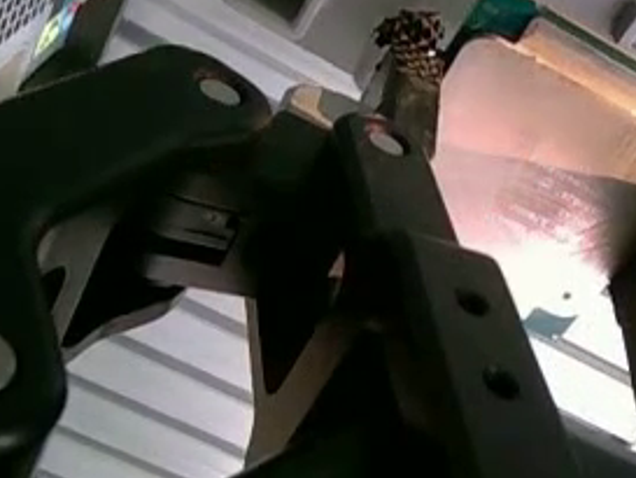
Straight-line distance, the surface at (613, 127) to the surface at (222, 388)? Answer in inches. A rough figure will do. approx 15 in
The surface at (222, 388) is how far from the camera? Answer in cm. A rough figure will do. The camera is 50 cm from the surface at (222, 388).
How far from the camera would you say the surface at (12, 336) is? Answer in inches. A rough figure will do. I'd estimate 3 in.
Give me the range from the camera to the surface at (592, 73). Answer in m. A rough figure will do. Approximately 0.13 m.
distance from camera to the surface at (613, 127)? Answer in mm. Estimated at 134 mm.
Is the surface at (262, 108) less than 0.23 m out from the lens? yes
